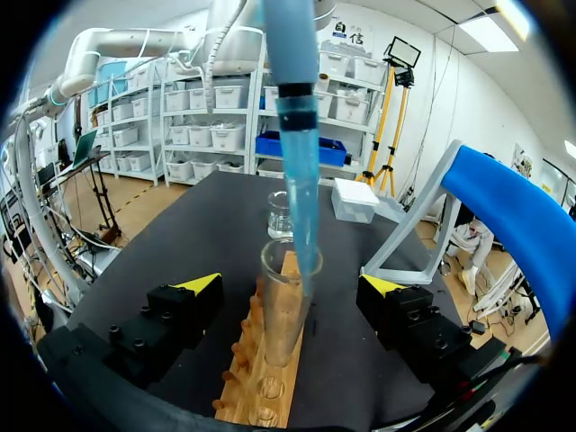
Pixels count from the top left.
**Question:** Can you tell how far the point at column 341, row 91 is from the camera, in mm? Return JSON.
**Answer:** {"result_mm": 1363}

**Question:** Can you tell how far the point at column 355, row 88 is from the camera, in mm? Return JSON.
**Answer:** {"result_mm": 1590}

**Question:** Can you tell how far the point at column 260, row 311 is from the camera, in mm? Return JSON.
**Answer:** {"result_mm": 226}

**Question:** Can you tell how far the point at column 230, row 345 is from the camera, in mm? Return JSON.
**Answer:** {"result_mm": 188}

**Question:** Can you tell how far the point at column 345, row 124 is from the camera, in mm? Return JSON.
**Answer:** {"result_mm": 1531}

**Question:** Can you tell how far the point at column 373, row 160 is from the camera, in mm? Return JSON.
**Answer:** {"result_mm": 1559}

